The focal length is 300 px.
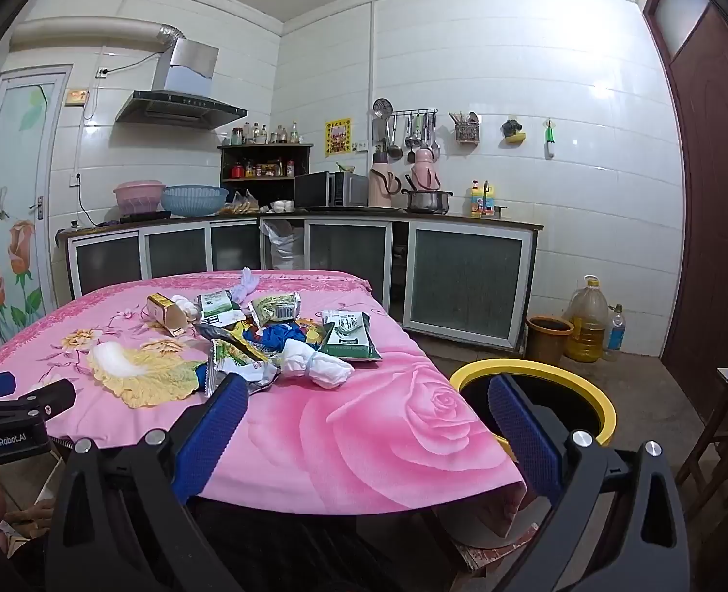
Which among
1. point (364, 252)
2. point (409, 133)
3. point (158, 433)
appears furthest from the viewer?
point (409, 133)

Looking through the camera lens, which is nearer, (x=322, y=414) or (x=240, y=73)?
(x=322, y=414)

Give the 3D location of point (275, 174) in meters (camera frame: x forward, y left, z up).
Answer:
(2.457, 0.807, 1.099)

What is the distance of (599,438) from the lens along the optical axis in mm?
250

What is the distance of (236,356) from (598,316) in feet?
6.06

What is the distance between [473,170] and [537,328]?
1.11 m

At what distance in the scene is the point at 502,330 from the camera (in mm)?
1361

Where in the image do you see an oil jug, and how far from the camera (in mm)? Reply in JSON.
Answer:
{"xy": [587, 324], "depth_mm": 1388}

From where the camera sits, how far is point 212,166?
215.0 centimetres

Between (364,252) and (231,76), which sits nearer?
(364,252)

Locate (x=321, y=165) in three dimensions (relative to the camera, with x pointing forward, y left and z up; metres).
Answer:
(2.349, 0.366, 1.104)

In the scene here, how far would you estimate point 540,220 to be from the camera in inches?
63.44

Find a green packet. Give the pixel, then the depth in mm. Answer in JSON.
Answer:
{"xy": [350, 336], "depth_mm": 425}

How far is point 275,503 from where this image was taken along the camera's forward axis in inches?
7.11

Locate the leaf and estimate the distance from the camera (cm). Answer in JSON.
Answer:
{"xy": [142, 372], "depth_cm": 29.4}

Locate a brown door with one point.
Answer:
(713, 193)

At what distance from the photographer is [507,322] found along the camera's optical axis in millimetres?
1337

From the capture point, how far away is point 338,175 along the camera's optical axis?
1888 millimetres

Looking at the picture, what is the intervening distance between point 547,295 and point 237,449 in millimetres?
1967

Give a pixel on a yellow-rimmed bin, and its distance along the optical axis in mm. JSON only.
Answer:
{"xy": [534, 372], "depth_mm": 465}

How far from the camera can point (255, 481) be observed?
0.624ft

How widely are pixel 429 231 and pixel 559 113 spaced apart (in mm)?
1284

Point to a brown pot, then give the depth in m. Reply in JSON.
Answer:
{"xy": [549, 338], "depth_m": 1.245}
